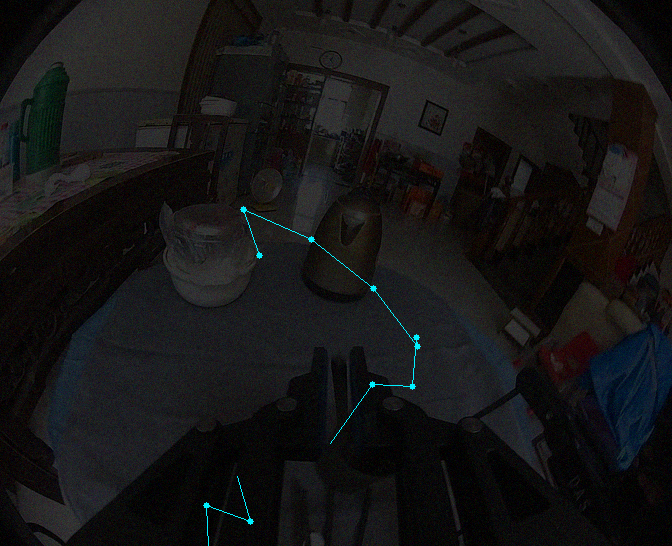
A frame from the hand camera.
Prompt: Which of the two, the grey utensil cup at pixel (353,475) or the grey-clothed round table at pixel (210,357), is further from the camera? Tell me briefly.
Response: The farther one is the grey-clothed round table.

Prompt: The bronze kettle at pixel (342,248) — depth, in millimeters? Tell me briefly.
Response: Approximately 485 mm.

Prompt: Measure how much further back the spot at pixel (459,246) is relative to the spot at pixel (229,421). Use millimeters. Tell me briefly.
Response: The spot at pixel (459,246) sits 3056 mm further back.

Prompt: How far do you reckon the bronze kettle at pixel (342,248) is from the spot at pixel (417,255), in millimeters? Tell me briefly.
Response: Around 2240 mm.

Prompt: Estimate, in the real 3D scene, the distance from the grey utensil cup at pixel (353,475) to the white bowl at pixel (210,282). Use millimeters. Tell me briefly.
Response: That's roughly 330 mm.

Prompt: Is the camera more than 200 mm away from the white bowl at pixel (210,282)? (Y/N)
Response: Y

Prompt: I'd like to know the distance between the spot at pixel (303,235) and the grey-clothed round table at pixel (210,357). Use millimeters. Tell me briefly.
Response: Looks like 1917 mm.

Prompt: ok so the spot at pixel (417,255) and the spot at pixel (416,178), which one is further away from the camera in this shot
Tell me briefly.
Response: Probably the spot at pixel (416,178).

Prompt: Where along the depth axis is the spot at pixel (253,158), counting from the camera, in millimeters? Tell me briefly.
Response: Looks like 2458 mm.

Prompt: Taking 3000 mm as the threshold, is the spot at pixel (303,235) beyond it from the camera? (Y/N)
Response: N

